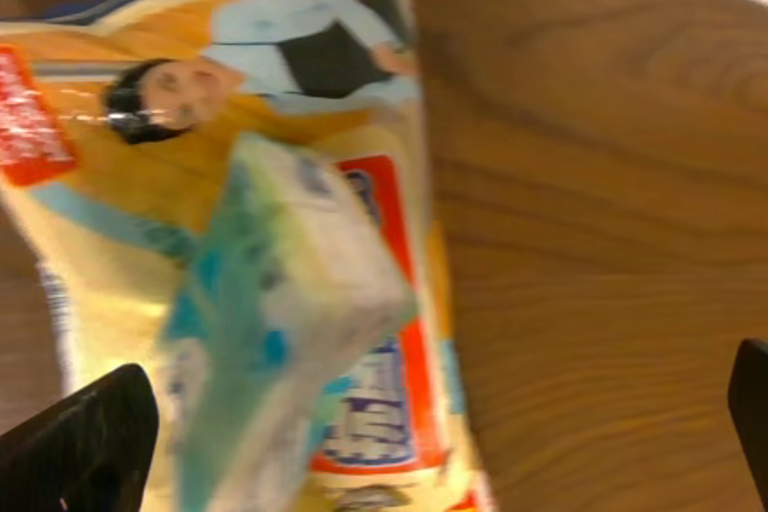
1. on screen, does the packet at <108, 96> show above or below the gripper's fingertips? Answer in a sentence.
In the frame, the packet at <108, 96> is above the gripper's fingertips.
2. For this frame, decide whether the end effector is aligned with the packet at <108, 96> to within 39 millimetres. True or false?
false
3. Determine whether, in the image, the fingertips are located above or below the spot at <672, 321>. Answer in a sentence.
In the image, the fingertips are below the spot at <672, 321>.
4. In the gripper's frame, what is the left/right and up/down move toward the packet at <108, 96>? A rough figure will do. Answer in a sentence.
Move 65 millimetres left and 42 millimetres up.
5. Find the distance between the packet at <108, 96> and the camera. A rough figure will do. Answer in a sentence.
The depth is 114 millimetres.
